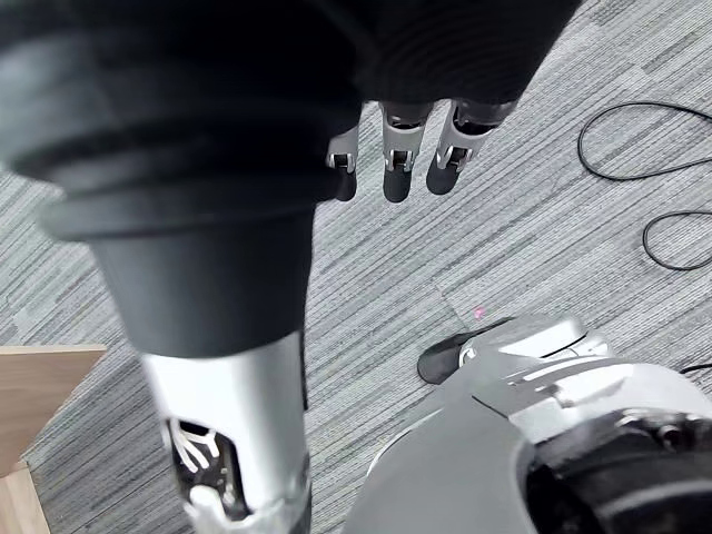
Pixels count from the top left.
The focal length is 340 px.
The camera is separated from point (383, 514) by 10.9 centimetres.
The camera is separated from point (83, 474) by 79.2 centimetres.
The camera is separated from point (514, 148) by 60.1 centimetres.
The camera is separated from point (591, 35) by 58.8 centimetres.
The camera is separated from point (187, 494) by 5.8 centimetres.
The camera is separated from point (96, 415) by 80.2 centimetres.
